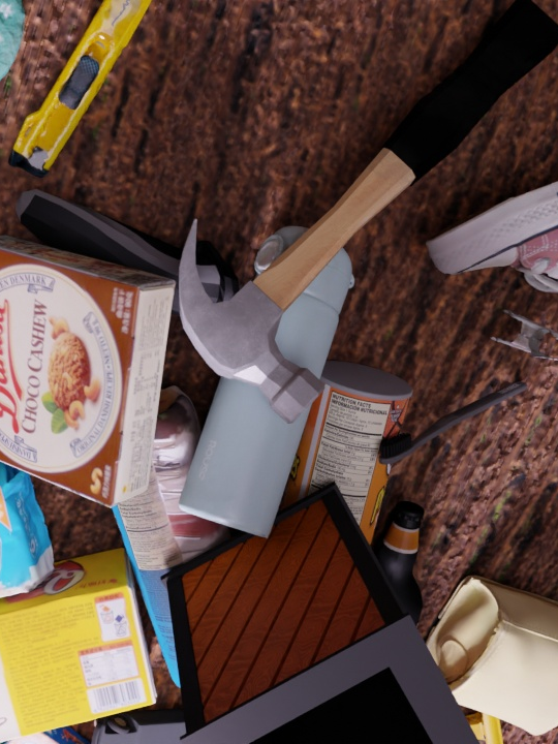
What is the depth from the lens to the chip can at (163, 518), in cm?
70.1
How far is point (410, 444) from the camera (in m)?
0.700
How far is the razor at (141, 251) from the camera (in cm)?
63.9
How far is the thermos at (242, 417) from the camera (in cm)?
64.6
